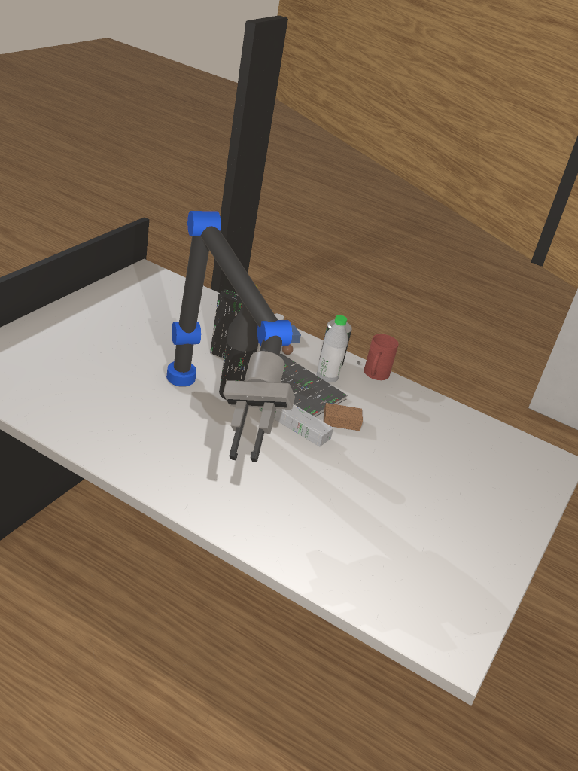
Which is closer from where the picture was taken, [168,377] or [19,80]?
[168,377]

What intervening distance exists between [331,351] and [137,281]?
67.6cm

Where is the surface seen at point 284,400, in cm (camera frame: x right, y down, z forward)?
(-0.8, 2.9, 165.6)

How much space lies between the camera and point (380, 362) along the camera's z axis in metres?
2.198

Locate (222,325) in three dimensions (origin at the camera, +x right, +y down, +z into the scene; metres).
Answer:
(-0.171, -0.154, 2.138)

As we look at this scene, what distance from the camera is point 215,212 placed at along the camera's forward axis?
1.795 meters

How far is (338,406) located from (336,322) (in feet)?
0.713

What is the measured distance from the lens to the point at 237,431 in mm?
1648

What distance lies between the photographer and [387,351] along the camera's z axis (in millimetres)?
2177

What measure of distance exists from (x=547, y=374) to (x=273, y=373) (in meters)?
2.164

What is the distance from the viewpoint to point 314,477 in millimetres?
1858

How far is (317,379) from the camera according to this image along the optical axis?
2.162 metres

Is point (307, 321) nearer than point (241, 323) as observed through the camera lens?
No

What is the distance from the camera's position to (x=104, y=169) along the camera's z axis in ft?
16.479

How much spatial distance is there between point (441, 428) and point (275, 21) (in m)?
2.003

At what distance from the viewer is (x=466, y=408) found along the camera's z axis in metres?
2.191

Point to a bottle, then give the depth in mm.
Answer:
(333,351), 2126 mm

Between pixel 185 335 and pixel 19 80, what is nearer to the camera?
pixel 185 335

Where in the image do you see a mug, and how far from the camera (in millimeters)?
(381, 357), 2189 millimeters
